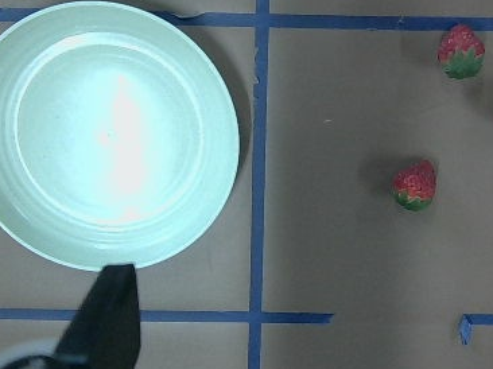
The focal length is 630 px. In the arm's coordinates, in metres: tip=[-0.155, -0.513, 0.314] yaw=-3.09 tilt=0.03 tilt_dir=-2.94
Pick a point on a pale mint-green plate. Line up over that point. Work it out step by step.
Pale mint-green plate: pixel (100, 135)
Where the gripper would land: (291, 95)
Offset right in the picture ~ -0.140 m
Offset up in the picture ~ -0.026 m
Picture right, in the arm's axes = (cos(yaw), sin(yaw)) = (cos(-3.09), sin(-3.09)) = (-0.999, -0.052)
Picture up, in the arm's axes = (-sin(yaw), cos(yaw)) = (0.052, -0.999)
Move = offset right * picture right + offset up * picture up = -0.140 * (-0.999, -0.052) + (-0.026) * (0.052, -0.999) = (0.139, 0.033) m
New position = tip + move = (-0.155, -0.513) + (0.139, 0.033) = (-0.016, -0.480) m
Distance to move = sqrt(0.139**2 + 0.033**2) = 0.143 m
Lined up already (within 0.02 m)? 0.143 >= 0.02, so no
